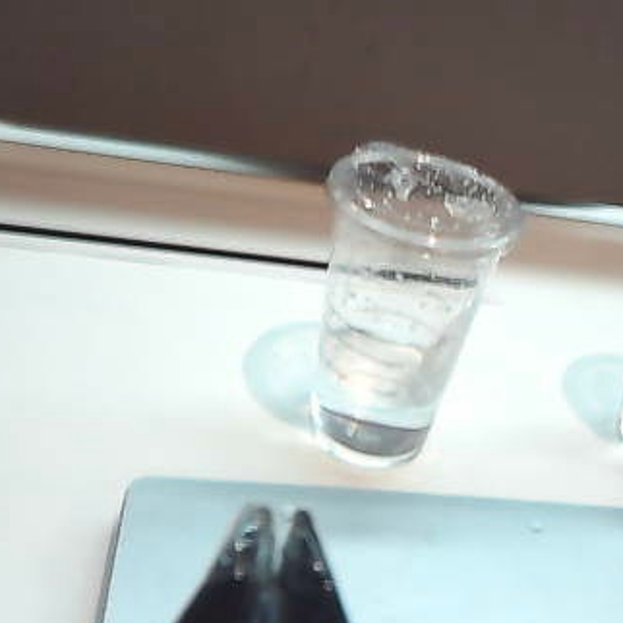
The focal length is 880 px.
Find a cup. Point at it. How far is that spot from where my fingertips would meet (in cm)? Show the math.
Where the fingertips would meet: pixel (280, 540), depth ≈ 9.5 cm
Cup: pixel (424, 225), depth ≈ 39.8 cm
Forward = object depth − fingertip depth = 39.8 − 9.5 = 30.3 cm
Right of the fingertips ≈ 3.6 cm
Down from the fingertips ≈ -2.1 cm
Straight-line distance = √(forward² + right² + down²) = √(30.3² + 3.6² + (-2.1)²) = 30.6 cm
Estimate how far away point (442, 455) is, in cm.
47.6
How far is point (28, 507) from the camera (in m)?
0.39
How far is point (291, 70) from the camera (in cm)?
69.3
